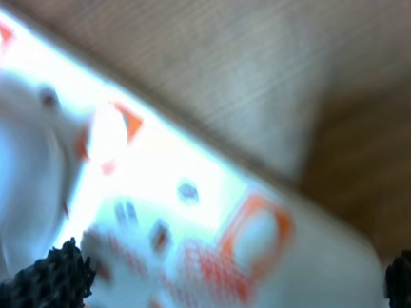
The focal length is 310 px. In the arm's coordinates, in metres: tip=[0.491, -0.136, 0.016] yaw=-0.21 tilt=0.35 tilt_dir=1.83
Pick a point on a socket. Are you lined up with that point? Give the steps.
Socket: pixel (182, 201)
Where the gripper would land: (245, 265)
Offset right in the image ≈ -0.018 m
Offset up in the image ≈ 0.021 m
Image right, in the arm's axes = (cos(yaw), sin(yaw)) = (cos(-0.21), sin(-0.21)) = (0.978, -0.208)
Image up, in the arm's axes = (-sin(yaw), cos(yaw)) = (0.208, 0.978)
Move = offset right × image right + offset up × image up = -0.018 × (0.978, -0.208) + 0.021 × (0.208, 0.978) = (-0.013, 0.024) m
Goal = tip + move = (0.491, -0.136) + (-0.013, 0.024) = (0.478, -0.112) m
Distance to move = √((-0.013)² + 0.024²) = 0.027 m
Lined up (within 0.02 m)? 0.027 ≥ 0.02, so no
